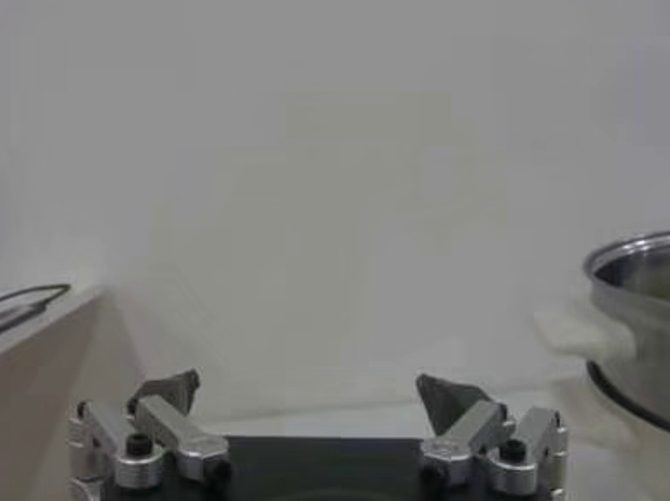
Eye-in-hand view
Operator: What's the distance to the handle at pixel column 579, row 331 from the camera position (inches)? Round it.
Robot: roughly 14 in
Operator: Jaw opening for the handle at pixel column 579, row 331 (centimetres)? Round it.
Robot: roughly 6 cm
